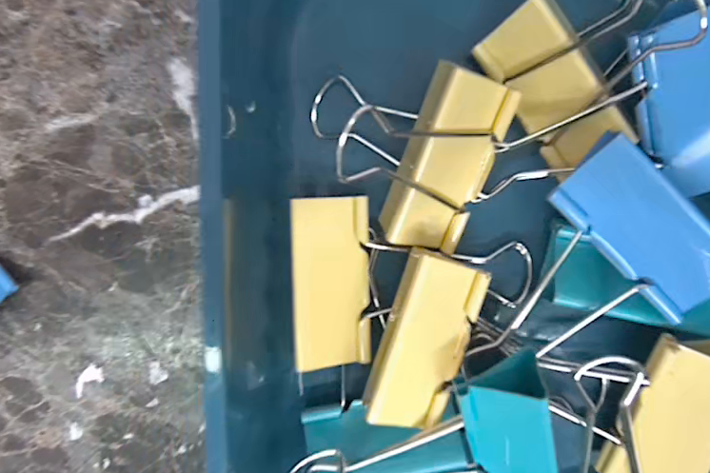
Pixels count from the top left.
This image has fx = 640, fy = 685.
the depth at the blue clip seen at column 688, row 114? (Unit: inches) I'd say 7.2 inches.
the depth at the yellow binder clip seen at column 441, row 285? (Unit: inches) I'd say 7.6 inches.
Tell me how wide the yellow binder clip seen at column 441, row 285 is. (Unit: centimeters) About 2.6 centimeters.
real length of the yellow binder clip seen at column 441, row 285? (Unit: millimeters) Best guess, 51 millimeters.
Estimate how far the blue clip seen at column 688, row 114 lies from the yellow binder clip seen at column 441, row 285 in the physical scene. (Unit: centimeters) Looks like 8.3 centimeters.
